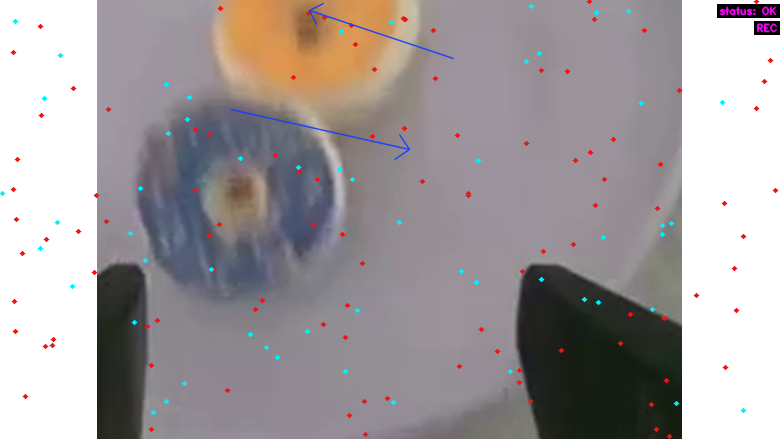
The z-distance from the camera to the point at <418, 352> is 21.6 cm.
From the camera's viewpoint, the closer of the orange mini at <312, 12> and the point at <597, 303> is the point at <597, 303>.
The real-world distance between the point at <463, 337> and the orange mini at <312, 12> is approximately 8.4 cm.
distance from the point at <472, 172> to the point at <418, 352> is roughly 4.7 cm
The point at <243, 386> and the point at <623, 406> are 13.8 cm apart.
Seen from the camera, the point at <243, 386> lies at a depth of 21.4 cm.
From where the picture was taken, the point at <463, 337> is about 21.5 cm away.
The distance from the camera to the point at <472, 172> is 23.3 cm.
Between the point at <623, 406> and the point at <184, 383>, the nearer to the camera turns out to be the point at <623, 406>.
